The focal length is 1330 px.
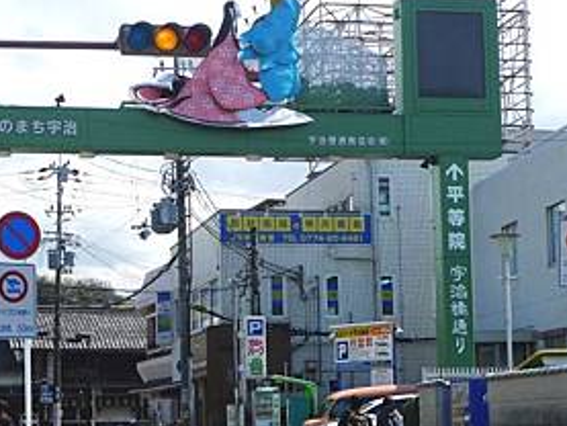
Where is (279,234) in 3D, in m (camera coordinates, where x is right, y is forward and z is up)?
(-0.13, 41.66, -0.67)

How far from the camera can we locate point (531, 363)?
25.3 metres

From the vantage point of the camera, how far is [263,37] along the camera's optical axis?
28937mm

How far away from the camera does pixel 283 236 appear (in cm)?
4169

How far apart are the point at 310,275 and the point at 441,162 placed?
21307mm

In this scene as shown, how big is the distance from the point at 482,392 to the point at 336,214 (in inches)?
861

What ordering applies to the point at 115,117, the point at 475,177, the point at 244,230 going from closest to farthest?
the point at 115,117 → the point at 244,230 → the point at 475,177

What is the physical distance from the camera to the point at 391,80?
30744 millimetres

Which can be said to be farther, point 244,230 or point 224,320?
point 224,320

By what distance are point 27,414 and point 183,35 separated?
4.94 meters

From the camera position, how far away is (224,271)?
54.2m

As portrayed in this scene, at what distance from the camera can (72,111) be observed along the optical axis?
91.4ft

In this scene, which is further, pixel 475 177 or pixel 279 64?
pixel 475 177

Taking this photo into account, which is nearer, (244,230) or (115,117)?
(115,117)

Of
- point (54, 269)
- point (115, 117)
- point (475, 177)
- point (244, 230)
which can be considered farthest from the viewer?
point (54, 269)

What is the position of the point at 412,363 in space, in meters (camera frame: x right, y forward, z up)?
(4.74, 48.98, -5.54)

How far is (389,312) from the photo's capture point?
4633cm

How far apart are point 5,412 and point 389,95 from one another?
462 inches

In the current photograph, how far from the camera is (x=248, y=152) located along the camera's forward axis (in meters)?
28.9

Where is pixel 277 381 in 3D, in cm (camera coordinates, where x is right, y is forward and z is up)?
(-20, 4313, -549)

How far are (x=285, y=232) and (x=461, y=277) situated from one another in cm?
1176

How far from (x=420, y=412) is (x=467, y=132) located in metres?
8.42

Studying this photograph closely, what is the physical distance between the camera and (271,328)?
4911 cm
